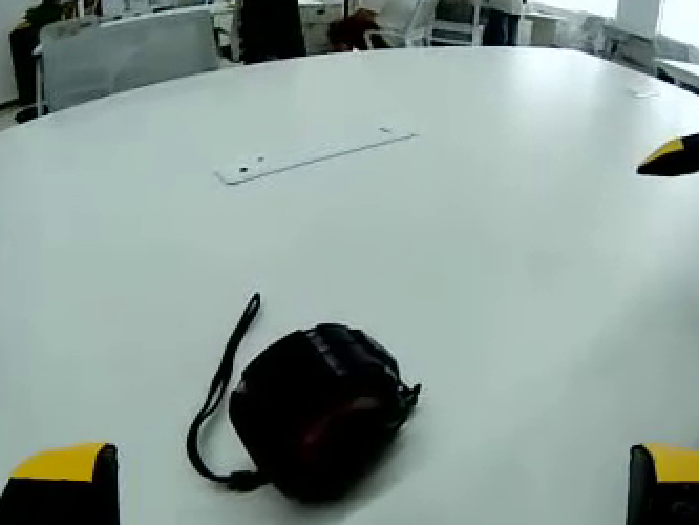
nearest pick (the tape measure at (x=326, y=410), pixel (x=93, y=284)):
the tape measure at (x=326, y=410)
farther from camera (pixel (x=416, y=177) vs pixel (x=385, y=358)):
pixel (x=416, y=177)
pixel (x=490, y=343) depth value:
0.320 m
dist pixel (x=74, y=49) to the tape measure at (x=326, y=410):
1.100 m
